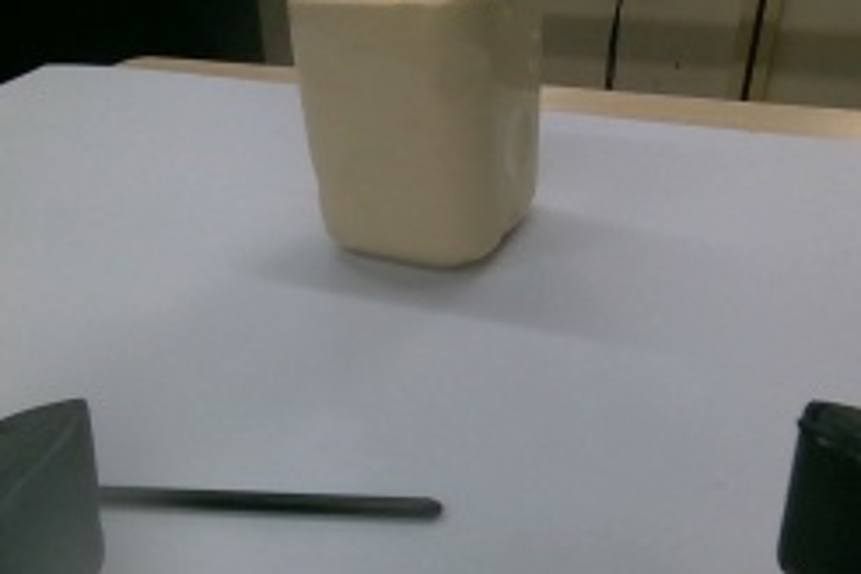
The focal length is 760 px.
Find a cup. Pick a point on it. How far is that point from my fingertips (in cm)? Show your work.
Where the fingertips would meet: at (429, 424), depth: about 11.2 cm
Cup: at (418, 57), depth: about 27.0 cm
Forward = object depth - fingertip depth = 27.0 - 11.2 = 15.8 cm
Right of the fingertips: about 0.8 cm
Down from the fingertips: about -12.1 cm
Straight-line distance = sqrt(forward^2 + right^2 + down^2) = sqrt(15.8^2 + 0.8^2 + (-12.1)^2) = 19.9 cm
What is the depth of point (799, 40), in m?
1.309
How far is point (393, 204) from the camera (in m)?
0.314
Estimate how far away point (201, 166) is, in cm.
45.6
